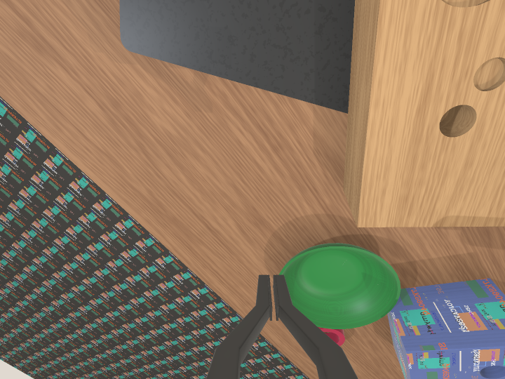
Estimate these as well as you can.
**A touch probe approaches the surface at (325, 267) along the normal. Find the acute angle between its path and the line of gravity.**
0 deg.

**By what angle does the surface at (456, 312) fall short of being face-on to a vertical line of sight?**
90 deg.

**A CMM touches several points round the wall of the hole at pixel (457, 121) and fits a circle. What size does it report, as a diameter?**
2.1cm.

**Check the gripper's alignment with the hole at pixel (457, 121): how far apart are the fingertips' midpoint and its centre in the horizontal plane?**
14.0cm.

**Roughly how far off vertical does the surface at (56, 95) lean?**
90 deg.

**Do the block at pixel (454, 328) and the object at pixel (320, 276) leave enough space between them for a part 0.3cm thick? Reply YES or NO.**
YES.

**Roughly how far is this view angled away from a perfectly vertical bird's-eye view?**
30 deg.

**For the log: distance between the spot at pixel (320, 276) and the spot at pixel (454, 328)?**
14.3cm.

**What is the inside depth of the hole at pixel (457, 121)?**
3.1cm.

